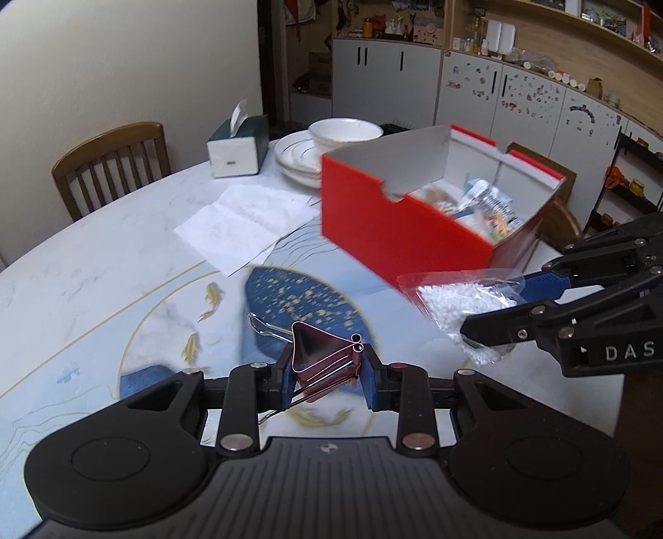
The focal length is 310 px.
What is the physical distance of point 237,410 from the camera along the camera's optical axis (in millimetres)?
74

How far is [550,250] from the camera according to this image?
383mm

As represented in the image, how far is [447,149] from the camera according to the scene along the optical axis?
471mm

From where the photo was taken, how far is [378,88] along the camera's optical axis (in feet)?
6.63

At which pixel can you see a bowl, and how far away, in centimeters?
(343, 132), 48.1 centimeters

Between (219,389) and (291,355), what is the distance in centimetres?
4.0

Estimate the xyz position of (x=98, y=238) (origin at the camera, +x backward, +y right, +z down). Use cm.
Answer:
(-39.6, -36.9, -6.1)

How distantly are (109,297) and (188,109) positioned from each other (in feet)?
3.35

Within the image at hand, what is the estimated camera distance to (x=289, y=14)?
2.13 meters

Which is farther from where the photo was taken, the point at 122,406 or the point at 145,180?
the point at 145,180

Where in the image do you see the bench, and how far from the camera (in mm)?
(103, 257), 362 mm

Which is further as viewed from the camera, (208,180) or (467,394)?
(208,180)

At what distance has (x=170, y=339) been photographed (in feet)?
0.90

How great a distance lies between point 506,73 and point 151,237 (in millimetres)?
1954

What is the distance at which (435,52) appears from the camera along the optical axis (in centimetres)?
155.4

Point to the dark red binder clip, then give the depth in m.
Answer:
(325, 356), 0.138 m

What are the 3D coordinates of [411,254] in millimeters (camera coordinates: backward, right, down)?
(-282, 78, -20)

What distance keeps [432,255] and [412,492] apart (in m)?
0.24

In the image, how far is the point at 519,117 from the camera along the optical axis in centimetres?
140.3

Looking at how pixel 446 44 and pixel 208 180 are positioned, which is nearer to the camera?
pixel 208 180
